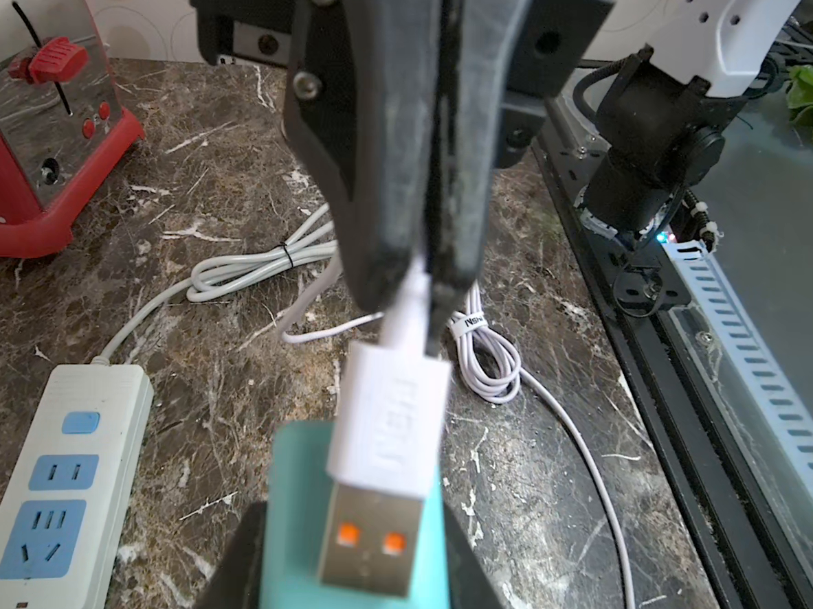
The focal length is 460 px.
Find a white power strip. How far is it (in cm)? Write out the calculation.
Pixel: (38, 586)
Opposite edges: (9, 482), (122, 526)
Size in the image = √((122 - 9)² + (526 - 482)²) = 121 px
Physical size ≈ 6.5 cm
Distance = focal length × physical size / size in the image = 460 × 6.5 / 121 = 24.7 cm
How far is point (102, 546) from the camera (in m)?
0.244
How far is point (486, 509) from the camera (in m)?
0.291
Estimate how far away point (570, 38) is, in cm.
11.7
